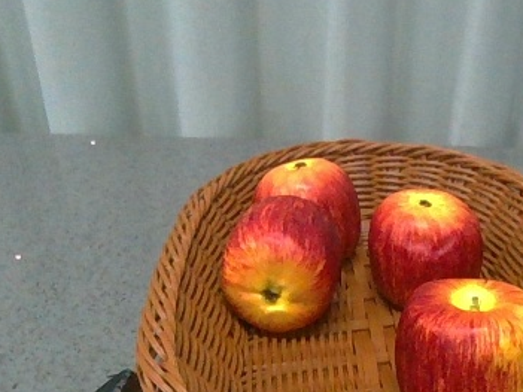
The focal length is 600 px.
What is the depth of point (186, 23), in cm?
61.7
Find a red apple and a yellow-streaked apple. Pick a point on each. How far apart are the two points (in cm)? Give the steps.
Red apple: pixel (473, 365), depth ≈ 23.6 cm
Yellow-streaked apple: pixel (280, 272), depth ≈ 30.8 cm
Offset across the image ≈ 8.9 cm
Depth offset = 30.8 - 23.6 = 7.2 cm
Straight-line distance = sqrt(offset across the image^2 + depth offset^2) = sqrt(8.9^2 + 7.2^2) = 11.4 cm
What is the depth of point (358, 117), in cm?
67.1
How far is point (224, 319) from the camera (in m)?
0.323
